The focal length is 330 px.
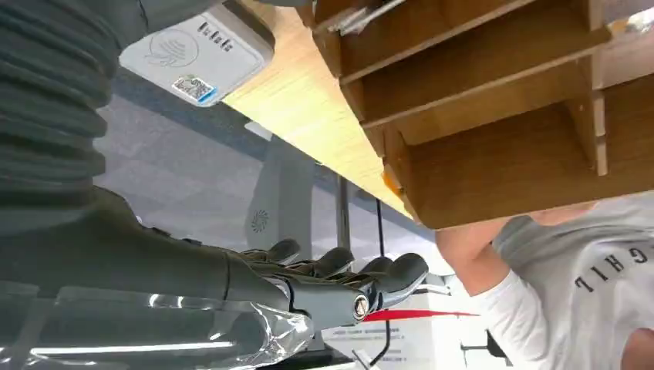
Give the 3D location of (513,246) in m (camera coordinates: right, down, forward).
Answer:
(0.429, 0.137, 0.767)

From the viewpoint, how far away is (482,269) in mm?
600

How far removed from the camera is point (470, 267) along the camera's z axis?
0.602 m

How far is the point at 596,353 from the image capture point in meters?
0.604

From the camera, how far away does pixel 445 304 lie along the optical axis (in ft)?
18.029

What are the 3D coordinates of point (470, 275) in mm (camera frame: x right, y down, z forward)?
(262, 162, 608)

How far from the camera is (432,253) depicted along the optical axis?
433.8cm

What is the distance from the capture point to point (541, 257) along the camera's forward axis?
0.703m

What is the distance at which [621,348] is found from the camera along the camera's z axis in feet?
1.958

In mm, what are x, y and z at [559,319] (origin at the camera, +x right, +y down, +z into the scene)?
(443, 253, 631)

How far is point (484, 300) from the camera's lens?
0.618m

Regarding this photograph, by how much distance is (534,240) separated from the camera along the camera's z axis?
2.404ft
